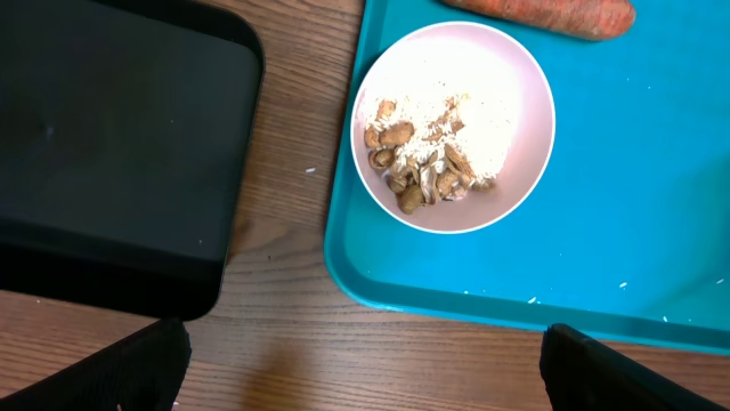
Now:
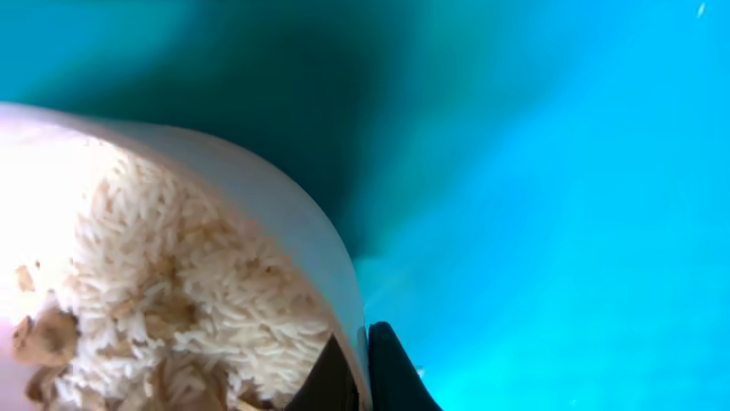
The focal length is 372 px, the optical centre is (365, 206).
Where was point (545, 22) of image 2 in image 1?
[585, 68]
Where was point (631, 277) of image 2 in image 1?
[597, 184]
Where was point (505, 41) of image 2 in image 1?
[571, 70]
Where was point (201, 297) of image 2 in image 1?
[463, 117]
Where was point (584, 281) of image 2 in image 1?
[579, 180]
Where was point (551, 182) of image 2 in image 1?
[575, 128]
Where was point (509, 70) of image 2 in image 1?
[570, 80]
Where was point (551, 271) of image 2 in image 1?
[568, 170]
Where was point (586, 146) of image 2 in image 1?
[589, 117]
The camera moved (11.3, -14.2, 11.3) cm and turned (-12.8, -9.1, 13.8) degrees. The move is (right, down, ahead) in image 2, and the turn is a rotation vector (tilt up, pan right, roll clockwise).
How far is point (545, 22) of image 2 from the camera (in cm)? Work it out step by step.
In image 1: (585, 68)
Lens distortion: small
Without the rotation = (585, 68) rotated by (12.8, 9.1, -13.8) degrees = (652, -136)
Shift in y = -136 - 22 = -158 px
Pixels from centre = -136 - 206 = -342 px
Depth = (focal length * move down - pixels from centre * move ahead) / shift = (372 * (-14.2) - (-342) * 11.3) / (-158) = (-5282.4 - (-3864.6)) / (-158) = -1417.8 / (-158) = 9.0 cm
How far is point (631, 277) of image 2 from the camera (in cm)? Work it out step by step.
In image 1: (597, 184)
Lens distortion: small
Without the rotation = (597, 184) rotated by (12.8, 9.1, -13.8) degrees = (681, 15)
Shift in y = 15 - 277 = -262 px
Pixels from centre = 15 - 206 = -191 px
Depth = (focal length * move down - pixels from centre * move ahead) / shift = (372 * (-14.2) - (-191) * 11.3) / (-262) = (-5282.4 - (-2158.3)) / (-262) = -3124.1 / (-262) = 11.9 cm
